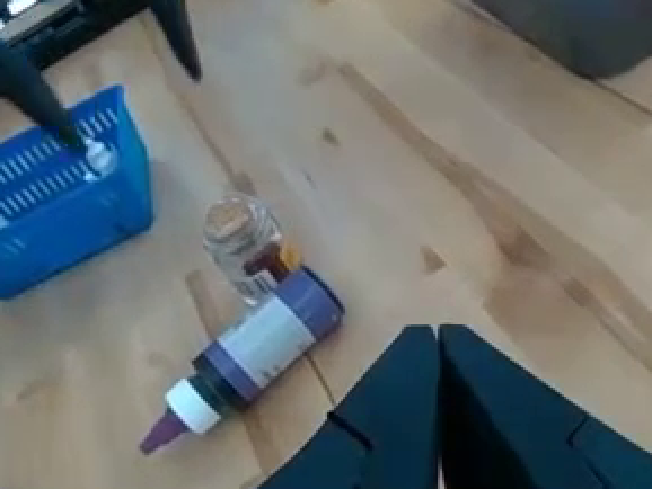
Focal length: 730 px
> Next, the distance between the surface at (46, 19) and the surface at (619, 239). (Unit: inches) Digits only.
26
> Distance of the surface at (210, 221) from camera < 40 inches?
Yes.
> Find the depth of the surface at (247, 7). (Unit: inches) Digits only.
27
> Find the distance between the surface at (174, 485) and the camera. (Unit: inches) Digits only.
14
